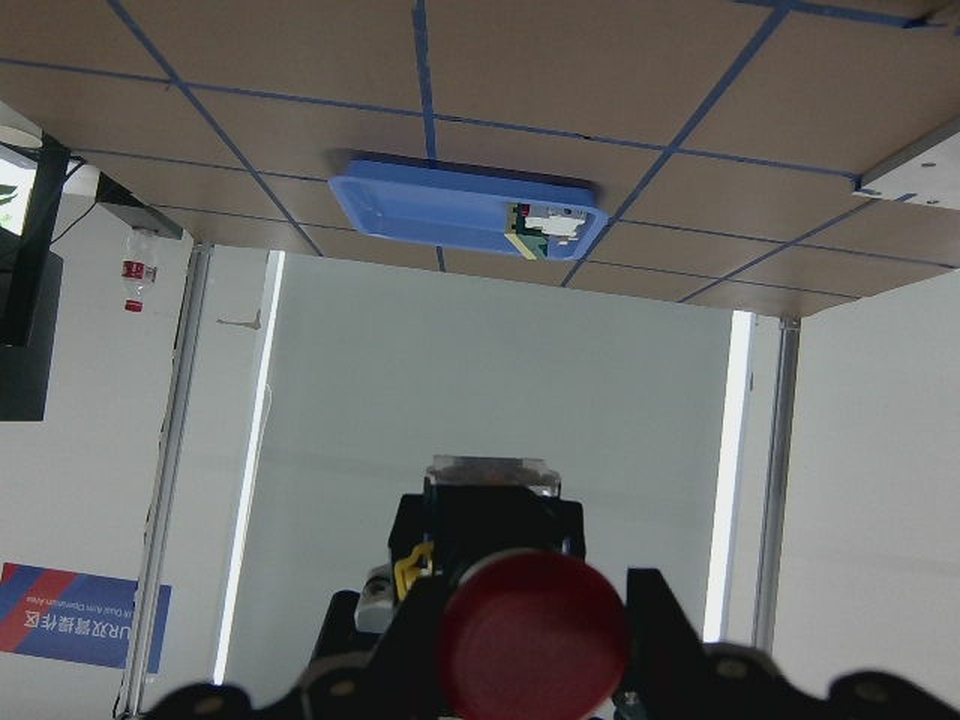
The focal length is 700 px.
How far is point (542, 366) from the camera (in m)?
2.50
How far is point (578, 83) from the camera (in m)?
0.58
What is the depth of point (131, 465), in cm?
249.9
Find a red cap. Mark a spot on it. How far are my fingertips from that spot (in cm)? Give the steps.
Where the fingertips would meet: at (534, 611), depth ≈ 16.0 cm
Red cap: at (534, 644), depth ≈ 13.0 cm
Ahead = object depth - fingertip depth = 13.0 - 16.0 = -3.0 cm
Right of the fingertips ≈ -0.2 cm
Down from the fingertips ≈ -0.5 cm
Total distance = sqrt(ahead^2 + right^2 + down^2) = sqrt((-3.0)^2 + (-0.2)^2 + (-0.5)^2) = 3.0 cm
